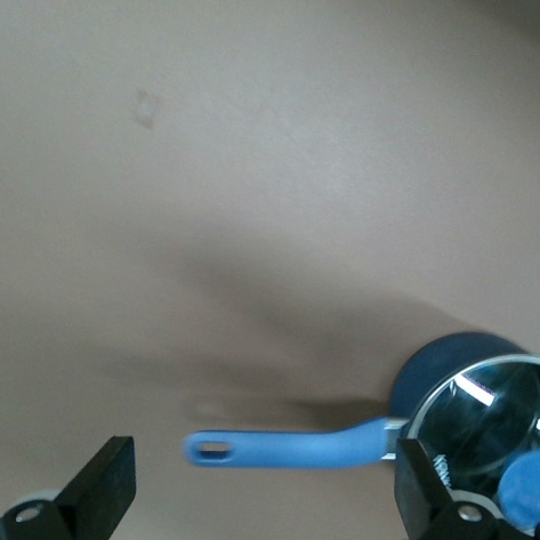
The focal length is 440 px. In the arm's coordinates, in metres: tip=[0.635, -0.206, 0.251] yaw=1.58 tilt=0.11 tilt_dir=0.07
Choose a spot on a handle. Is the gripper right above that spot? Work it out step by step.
Handle: at (291, 446)
Where the gripper would land: (281, 289)
Gap right in the image ≈ 0.007 m
Gap up in the image ≈ -0.103 m
Image right, in the arm's axes = (cos(yaw), sin(yaw)) = (cos(1.58), sin(1.58)) = (-0.009, 1.000)
Image up, in the arm's axes = (-sin(yaw), cos(yaw)) = (-1.000, -0.009)
Move = gap right × image right + gap up × image up = 0.007 × (-0.009, 1.000) + (-0.103) × (-1.000, -0.009) = (0.103, 0.008) m
Goal = tip + move = (0.635, -0.206) + (0.103, 0.008) = (0.738, -0.198) m
Length of the move = √(0.103² + 0.008²) = 0.103 m
Lined up (within 0.02 m)? 0.103 ≥ 0.02, so no
